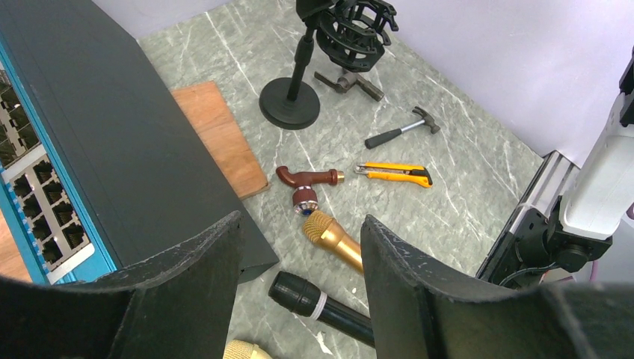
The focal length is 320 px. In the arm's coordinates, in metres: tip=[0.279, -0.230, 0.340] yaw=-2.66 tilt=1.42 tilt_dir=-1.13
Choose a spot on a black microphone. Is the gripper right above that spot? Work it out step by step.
Black microphone: at (294, 292)
Going straight down, the gripper lands at: (255, 314)
Error right in the image ≈ 0.044 m
Error up in the image ≈ 0.023 m
Image right, in the arm's axes = (cos(yaw), sin(yaw)) = (cos(-2.66), sin(-2.66)) = (-0.886, -0.463)
Image up, in the arm's axes = (-sin(yaw), cos(yaw)) = (0.463, -0.886)
Move = error right × image right + error up × image up = 0.044 × (-0.886, -0.463) + 0.023 × (0.463, -0.886) = (-0.028, -0.041) m
Goal = tip + move = (0.279, -0.230) + (-0.028, -0.041) = (0.251, -0.271) m
Length of the move = √((-0.028)² + (-0.041)²) = 0.050 m
Lined up (within 0.02 m)? 0.050 ≥ 0.02, so no
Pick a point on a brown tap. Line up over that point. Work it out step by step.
Brown tap: at (300, 179)
Going straight down, the gripper lands at: (255, 314)
Error right in the image ≈ 0.049 m
Error up in the image ≈ 0.195 m
Image right, in the arm's axes = (cos(yaw), sin(yaw)) = (cos(-2.66), sin(-2.66)) = (-0.886, -0.463)
Image up, in the arm's axes = (-sin(yaw), cos(yaw)) = (0.463, -0.886)
Move = error right × image right + error up × image up = 0.049 × (-0.886, -0.463) + 0.195 × (0.463, -0.886) = (0.047, -0.195) m
Goal = tip + move = (0.279, -0.230) + (0.047, -0.195) = (0.326, -0.425) m
Length of the move = √(0.047² + (-0.195)²) = 0.201 m
Lined up before moving (within 0.02 m)? 0.201 ≥ 0.02, so no
